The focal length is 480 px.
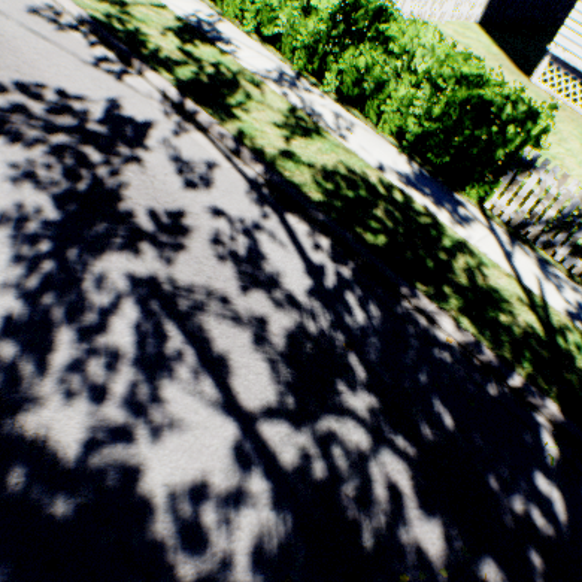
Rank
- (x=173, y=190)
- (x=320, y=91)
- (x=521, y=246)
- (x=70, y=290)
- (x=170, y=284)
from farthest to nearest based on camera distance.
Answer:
(x=320, y=91) > (x=521, y=246) > (x=173, y=190) > (x=170, y=284) > (x=70, y=290)

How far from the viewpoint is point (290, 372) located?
4852 mm

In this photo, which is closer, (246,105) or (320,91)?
(246,105)

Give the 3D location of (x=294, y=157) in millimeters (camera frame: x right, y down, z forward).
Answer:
(89, -2053, 7761)

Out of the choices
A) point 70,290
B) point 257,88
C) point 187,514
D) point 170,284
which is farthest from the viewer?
point 257,88

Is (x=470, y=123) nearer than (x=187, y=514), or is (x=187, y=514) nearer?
(x=187, y=514)

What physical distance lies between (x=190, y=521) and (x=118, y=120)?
5.71 m

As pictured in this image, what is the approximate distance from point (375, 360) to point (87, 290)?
10.1 ft

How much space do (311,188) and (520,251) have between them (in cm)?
374

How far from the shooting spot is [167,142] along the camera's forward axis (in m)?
7.16

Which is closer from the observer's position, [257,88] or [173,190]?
[173,190]

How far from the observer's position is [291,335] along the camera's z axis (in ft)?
17.2

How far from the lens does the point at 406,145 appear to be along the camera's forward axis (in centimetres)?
904

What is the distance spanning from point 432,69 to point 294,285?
5.16 meters

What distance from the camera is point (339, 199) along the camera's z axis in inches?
288

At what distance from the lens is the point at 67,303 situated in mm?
4677

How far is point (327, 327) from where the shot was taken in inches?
216

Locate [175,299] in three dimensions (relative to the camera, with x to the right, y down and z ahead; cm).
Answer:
(-119, 11, 511)

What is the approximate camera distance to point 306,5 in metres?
9.70

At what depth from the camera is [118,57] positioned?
8.48 metres

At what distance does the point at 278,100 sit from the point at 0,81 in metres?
4.19

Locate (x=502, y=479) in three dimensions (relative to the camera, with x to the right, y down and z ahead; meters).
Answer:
(2.20, 1.96, 4.64)

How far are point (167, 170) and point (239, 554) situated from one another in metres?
4.95
